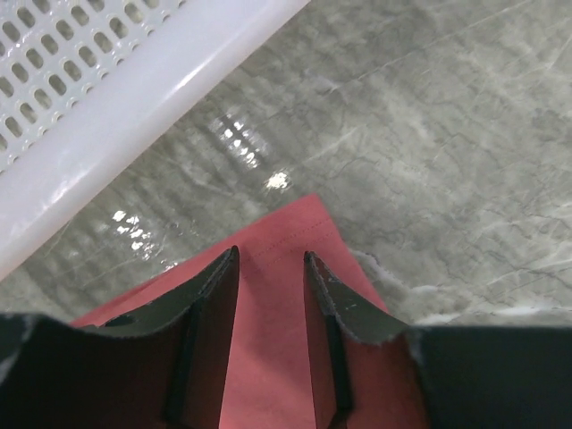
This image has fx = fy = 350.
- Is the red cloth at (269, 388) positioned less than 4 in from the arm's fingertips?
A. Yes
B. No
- A.
